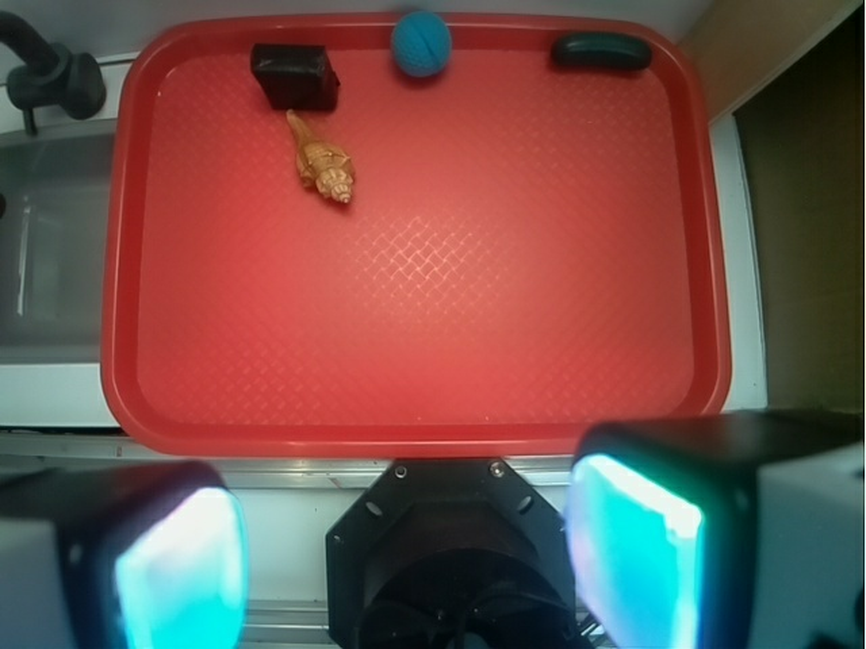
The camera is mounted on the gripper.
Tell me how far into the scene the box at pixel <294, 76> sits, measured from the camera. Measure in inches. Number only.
11.2
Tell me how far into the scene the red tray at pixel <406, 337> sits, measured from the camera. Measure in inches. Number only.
11.9
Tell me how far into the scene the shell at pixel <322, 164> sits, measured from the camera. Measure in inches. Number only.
11.7
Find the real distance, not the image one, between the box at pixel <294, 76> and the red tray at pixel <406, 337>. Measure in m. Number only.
0.187
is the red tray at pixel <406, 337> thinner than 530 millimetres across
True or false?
true
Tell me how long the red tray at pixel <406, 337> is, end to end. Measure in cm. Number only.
42.2
